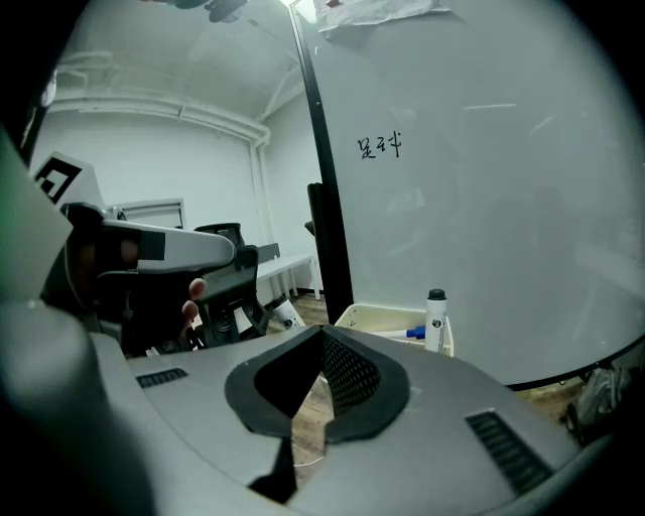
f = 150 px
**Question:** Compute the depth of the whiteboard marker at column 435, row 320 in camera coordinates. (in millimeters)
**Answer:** 99 millimeters.

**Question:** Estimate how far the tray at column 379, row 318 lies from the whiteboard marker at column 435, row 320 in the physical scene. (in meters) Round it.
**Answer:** 0.09 meters.

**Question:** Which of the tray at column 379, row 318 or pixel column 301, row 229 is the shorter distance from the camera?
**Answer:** The tray at column 379, row 318.

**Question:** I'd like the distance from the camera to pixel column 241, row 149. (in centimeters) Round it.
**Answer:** 205 centimeters.

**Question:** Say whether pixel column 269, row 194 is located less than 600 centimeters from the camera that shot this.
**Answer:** Yes.

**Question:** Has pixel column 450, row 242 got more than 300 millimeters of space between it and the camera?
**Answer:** No.

